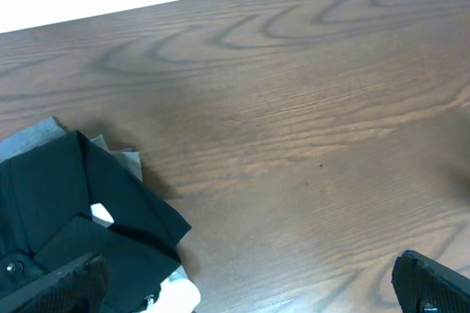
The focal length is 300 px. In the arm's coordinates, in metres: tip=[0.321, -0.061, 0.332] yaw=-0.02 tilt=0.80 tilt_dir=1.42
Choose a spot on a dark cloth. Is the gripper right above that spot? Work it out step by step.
Dark cloth: at (24, 224)
Spot straight below the gripper: (217, 266)
Offset right in the picture ~ -0.180 m
Offset up in the picture ~ 0.033 m
Picture right, in the arm's axes = (cos(yaw), sin(yaw)) = (cos(-0.02), sin(-0.02)) = (1.000, -0.020)
Picture up, in the arm's axes = (-sin(yaw), cos(yaw)) = (0.020, 1.000)
Move = offset right * picture right + offset up * picture up = -0.180 * (1.000, -0.020) + 0.033 * (0.020, 1.000) = (-0.179, 0.037) m
Goal = tip + move = (0.321, -0.061) + (-0.179, 0.037) = (0.142, -0.024) m
Distance to move = sqrt((-0.179)**2 + 0.037**2) = 0.183 m
Lined up (within 0.02 m)? 0.183 >= 0.02, so no
